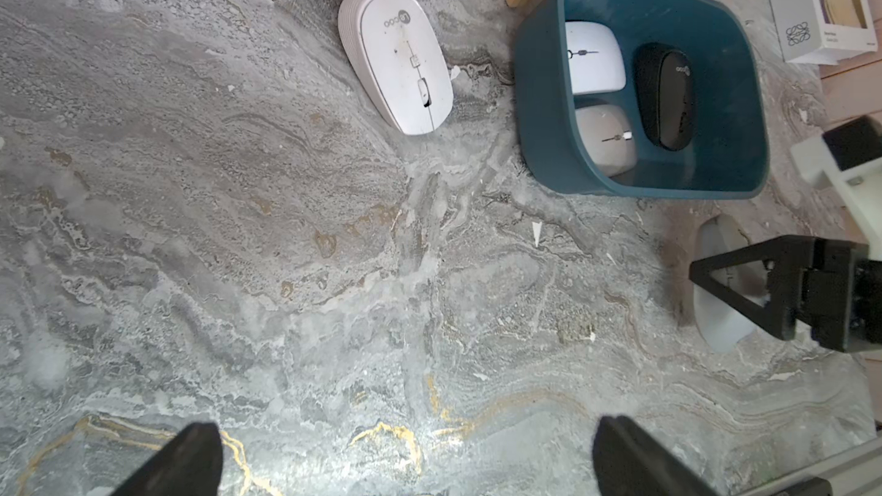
Does a band rising from the image's bottom edge touch the white mouse @ (594, 58) before it touches the cream mouse @ (608, 137)?

No

Panning which way, left or right, would be a mistake if you want the black mouse @ (665, 97) centred in the shot?

Left

